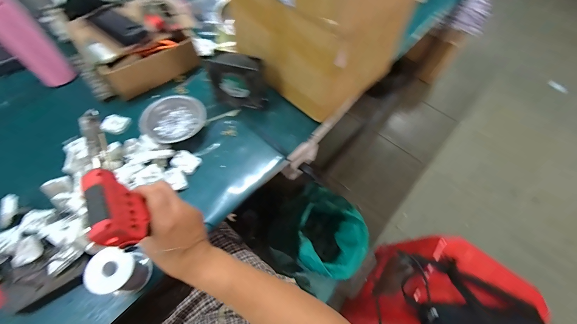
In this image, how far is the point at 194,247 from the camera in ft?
1.09

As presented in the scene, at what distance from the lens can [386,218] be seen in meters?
1.32

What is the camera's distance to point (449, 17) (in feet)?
4.31

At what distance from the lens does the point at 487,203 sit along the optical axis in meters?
1.28

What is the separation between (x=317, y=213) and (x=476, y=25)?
1.45 metres

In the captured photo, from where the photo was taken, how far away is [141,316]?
0.51 m

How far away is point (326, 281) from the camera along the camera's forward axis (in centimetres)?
96.6

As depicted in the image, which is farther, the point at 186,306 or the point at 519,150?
the point at 519,150

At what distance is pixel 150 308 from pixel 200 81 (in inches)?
20.76

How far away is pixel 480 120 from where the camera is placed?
1.39m

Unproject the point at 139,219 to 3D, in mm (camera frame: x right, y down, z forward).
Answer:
(-171, 66, 298)

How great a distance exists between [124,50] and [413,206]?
1276mm

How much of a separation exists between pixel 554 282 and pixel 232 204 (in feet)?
4.68

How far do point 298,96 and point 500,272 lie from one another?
26.84 inches

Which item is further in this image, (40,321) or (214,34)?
(214,34)

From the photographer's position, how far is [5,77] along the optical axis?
63.2 centimetres

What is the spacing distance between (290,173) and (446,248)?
0.48m

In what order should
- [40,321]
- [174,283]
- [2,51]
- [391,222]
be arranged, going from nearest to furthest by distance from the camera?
[40,321] → [174,283] → [2,51] → [391,222]

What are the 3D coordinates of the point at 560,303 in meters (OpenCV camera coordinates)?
(1.122, 0.583, 1.069)

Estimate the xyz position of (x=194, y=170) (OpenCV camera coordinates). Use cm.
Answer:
(-19.4, 1.8, 53.6)

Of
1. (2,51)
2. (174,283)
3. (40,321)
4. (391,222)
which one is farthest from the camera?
(391,222)

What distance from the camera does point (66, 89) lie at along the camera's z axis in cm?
64.0
